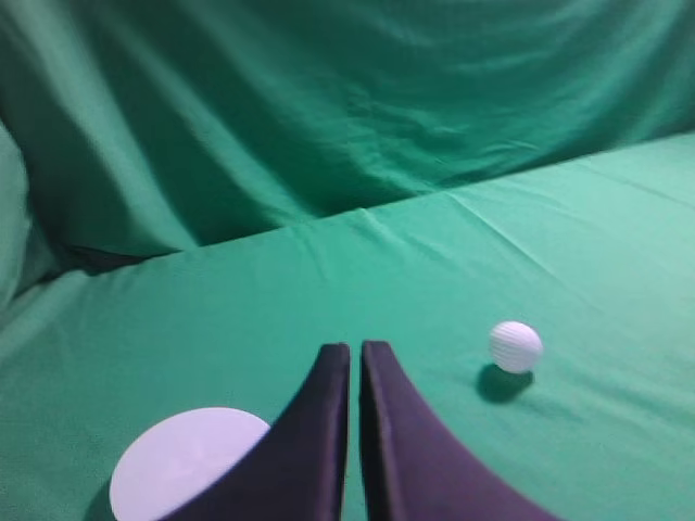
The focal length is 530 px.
(1) If the ball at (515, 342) were dragged vertically to the bottom of the photo, would the bottom-left quarter contain it?
Solution: no
(2) Scanning the photo from its left edge to its right, does the centre come before or after the ball?
Solution: before
